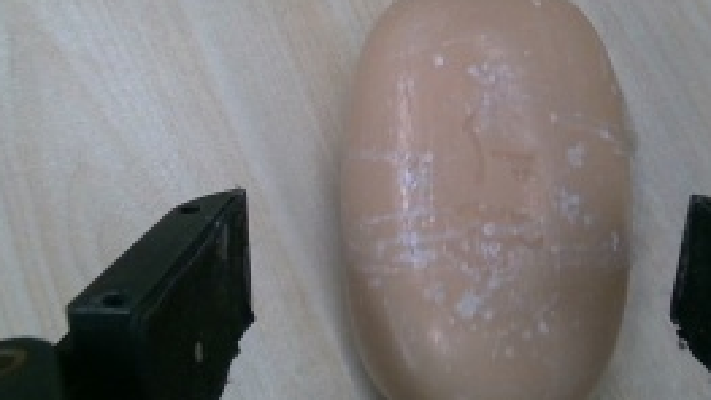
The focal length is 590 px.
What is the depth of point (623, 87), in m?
0.14
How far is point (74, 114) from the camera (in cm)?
14.0
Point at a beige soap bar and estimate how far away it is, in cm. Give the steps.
Location: (487, 160)
Edge pixels: (341, 204), (628, 204)
Apparent size = 628 - 341 = 287 px
Physical size ~ 5.8 cm
Distance = focal length * physical size / apparent size = 590 * 5.8 / 287 = 11.9 cm
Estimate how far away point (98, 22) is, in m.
0.14
